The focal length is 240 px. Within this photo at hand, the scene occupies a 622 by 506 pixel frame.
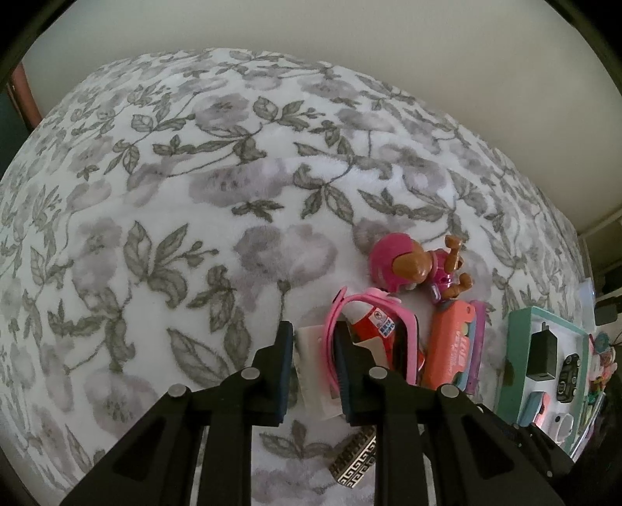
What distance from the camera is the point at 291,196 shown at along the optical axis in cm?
17.5

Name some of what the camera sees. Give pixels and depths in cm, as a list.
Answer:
- flowered blanket (194,202): 15.8 cm

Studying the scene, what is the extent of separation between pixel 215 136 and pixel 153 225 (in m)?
0.102

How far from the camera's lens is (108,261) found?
133 millimetres

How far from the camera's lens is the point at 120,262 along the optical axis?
135mm

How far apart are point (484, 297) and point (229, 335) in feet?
0.714

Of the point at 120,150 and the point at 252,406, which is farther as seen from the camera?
the point at 120,150

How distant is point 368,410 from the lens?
2.50 inches

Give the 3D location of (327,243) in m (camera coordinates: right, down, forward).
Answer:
(0.012, -0.017, 0.168)

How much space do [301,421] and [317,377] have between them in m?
0.045

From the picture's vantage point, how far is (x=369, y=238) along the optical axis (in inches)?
6.90

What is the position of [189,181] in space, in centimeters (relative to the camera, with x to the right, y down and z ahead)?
(-9.1, -6.5, 15.5)

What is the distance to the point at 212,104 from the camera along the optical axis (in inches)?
7.94

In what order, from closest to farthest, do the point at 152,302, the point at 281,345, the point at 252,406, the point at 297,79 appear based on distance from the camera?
the point at 252,406 < the point at 281,345 < the point at 152,302 < the point at 297,79

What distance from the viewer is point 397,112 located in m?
0.245

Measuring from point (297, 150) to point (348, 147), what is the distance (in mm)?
49

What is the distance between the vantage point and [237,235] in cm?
15.8

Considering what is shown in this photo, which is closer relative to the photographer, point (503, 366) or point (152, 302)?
point (152, 302)
